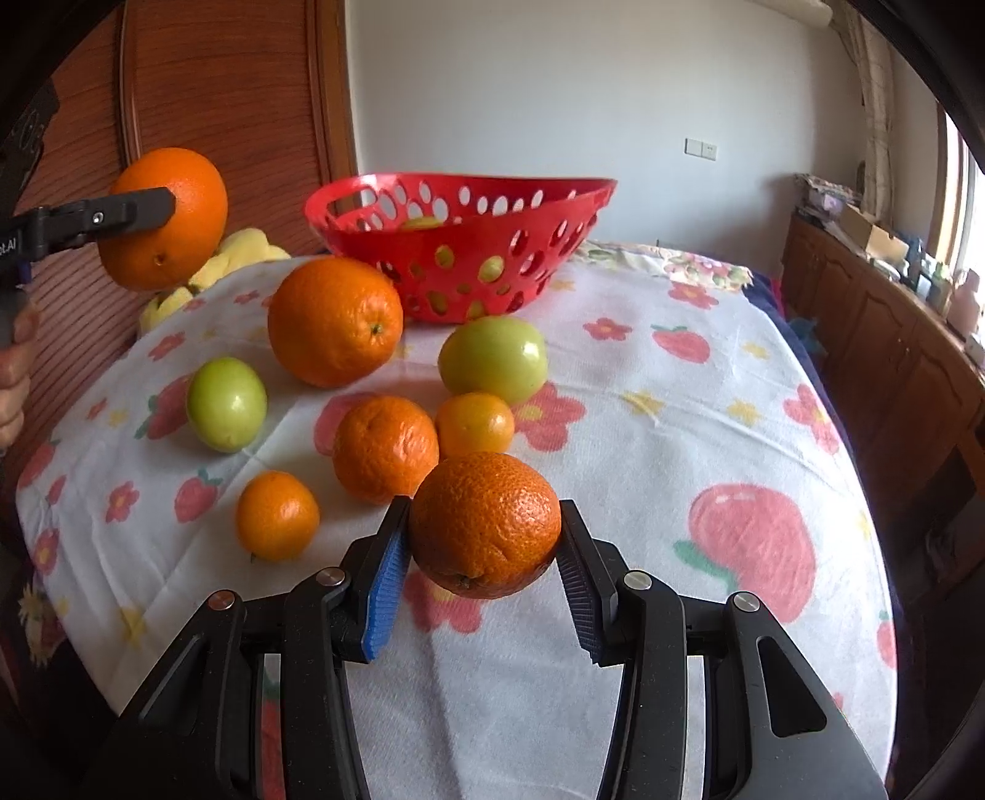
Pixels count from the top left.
1. With pixel x growing to the right, is the x of the yellow plush toy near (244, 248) minus the x of the large orange near (484, 528) negative or positive?
A: positive
B: negative
B: negative
2. Suppose a bug flipped the camera feed horizontally. Would the large orange near (484, 528) then show up to the left or right of the yellow plush toy?
A: right
B: left
B: left
